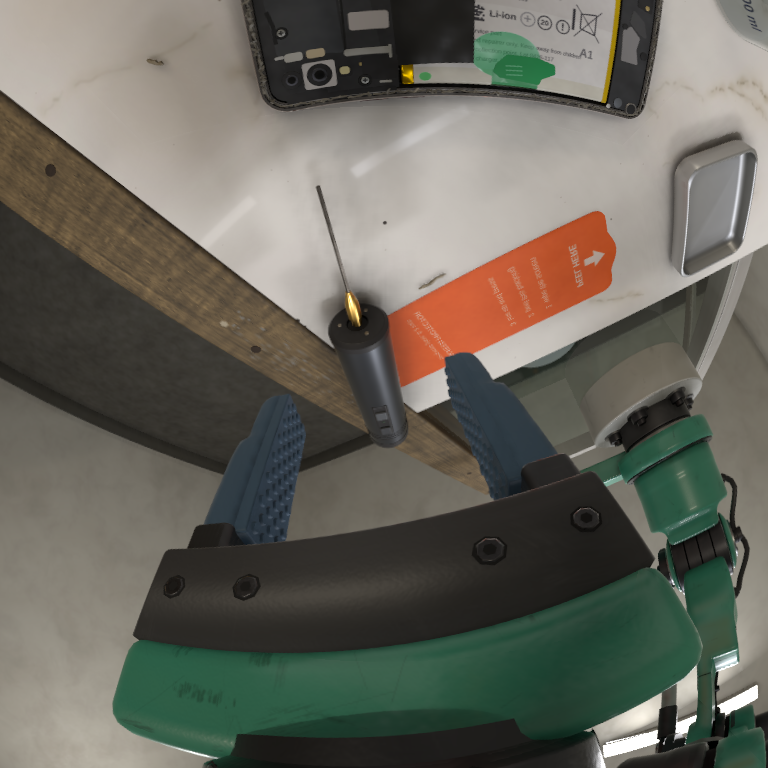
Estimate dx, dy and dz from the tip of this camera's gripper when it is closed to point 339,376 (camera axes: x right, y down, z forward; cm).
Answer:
(-2.5, -0.9, 11.2)

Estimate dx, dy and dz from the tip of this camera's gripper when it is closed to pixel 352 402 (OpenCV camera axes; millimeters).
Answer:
(-19, 9, 141)

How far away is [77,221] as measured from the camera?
105mm

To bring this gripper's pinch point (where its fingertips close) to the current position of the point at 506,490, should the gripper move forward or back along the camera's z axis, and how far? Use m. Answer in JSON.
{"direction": "back", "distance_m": 0.056}

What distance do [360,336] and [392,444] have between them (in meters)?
0.116

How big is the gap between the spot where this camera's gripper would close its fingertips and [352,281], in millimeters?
74

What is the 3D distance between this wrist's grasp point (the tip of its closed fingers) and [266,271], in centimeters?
8.4

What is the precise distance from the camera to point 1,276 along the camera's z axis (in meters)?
0.726

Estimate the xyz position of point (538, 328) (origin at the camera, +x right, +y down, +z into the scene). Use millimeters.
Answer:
(103, -37, 219)

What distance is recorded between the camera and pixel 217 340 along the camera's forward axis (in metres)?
0.187

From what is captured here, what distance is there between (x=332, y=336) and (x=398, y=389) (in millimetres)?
62

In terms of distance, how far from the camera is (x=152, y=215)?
0.383ft

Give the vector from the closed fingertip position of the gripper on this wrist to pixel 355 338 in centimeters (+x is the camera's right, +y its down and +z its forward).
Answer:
(-0.9, -2.6, 4.5)

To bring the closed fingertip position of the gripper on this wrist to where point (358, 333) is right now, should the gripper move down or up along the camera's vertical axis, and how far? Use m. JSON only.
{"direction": "up", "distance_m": 0.029}

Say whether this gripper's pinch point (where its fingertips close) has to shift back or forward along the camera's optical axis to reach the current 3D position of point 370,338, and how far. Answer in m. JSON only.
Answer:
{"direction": "forward", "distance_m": 0.044}

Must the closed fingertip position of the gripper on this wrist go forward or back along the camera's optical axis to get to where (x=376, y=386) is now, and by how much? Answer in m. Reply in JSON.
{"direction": "forward", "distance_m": 0.073}

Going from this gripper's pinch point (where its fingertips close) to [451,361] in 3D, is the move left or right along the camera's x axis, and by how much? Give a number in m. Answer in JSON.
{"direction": "right", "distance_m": 0.026}

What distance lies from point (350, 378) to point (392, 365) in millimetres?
24

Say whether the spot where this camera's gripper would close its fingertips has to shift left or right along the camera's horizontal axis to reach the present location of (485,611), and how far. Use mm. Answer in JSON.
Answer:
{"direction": "right", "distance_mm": 16}

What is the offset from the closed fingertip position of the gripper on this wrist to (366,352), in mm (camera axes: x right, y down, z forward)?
(-4, -19, 47)
